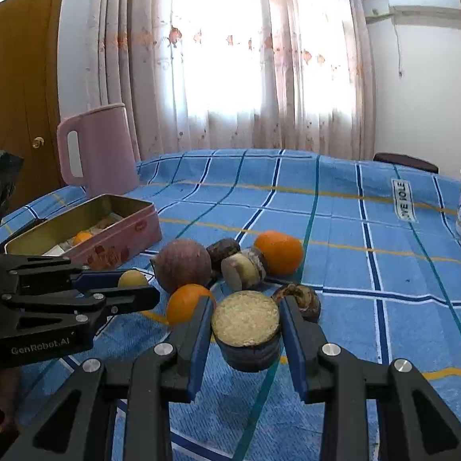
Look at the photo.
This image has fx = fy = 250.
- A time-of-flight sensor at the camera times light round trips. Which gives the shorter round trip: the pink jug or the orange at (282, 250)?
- The orange
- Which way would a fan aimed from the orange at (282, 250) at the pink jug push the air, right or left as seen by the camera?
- Left
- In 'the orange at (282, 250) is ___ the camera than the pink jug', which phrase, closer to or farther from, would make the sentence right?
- Closer to
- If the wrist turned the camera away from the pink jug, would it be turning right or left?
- Right
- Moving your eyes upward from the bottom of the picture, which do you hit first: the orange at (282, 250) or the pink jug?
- The orange
